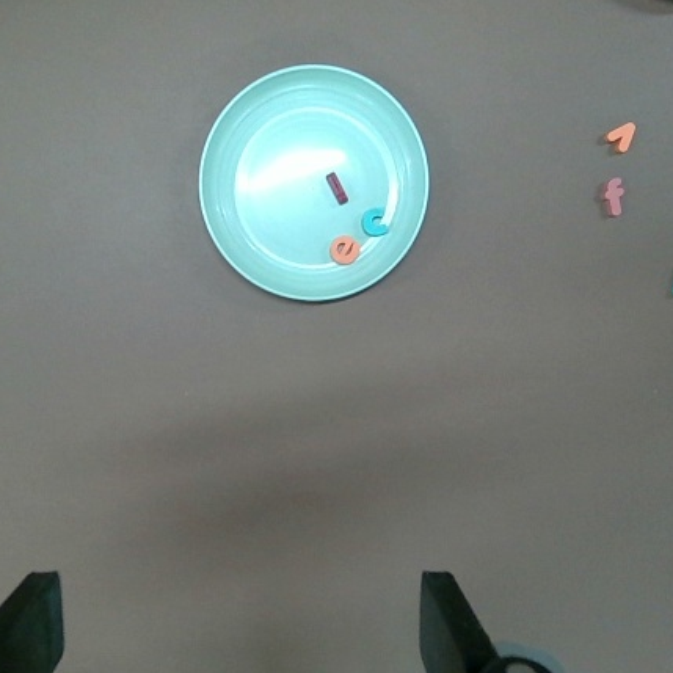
Prompt: Width of the green plate please. Answer in centimeters.
Response: 19.8

